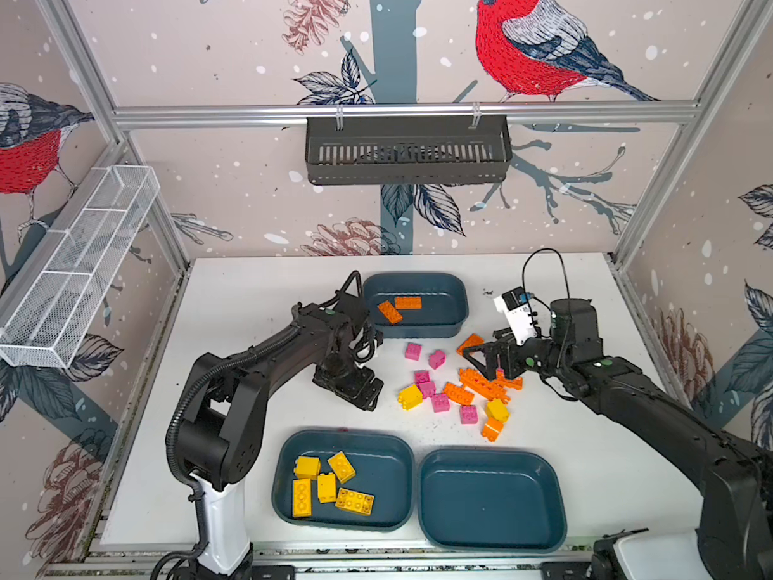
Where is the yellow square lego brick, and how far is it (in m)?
(412, 398), 0.958 m
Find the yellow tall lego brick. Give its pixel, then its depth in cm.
(327, 482), 83.9 cm
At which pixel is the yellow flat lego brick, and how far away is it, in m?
(339, 463), 0.874 m
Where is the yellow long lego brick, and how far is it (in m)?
(301, 489), 0.849 m
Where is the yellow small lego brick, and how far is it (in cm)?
(498, 410), 94.2 cm
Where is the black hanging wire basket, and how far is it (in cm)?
(410, 151), 109.0 cm
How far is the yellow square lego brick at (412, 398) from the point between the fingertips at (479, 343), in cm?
19.4
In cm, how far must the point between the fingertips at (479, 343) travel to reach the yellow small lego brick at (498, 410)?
17.0
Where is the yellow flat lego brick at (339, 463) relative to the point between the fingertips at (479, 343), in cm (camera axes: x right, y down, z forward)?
-26.6, 22.9, 0.5
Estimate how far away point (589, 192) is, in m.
1.147
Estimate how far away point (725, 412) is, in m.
0.912
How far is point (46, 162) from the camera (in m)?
0.809
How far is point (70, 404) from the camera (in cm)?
85.3
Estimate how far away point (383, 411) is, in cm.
96.5
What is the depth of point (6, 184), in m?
0.722
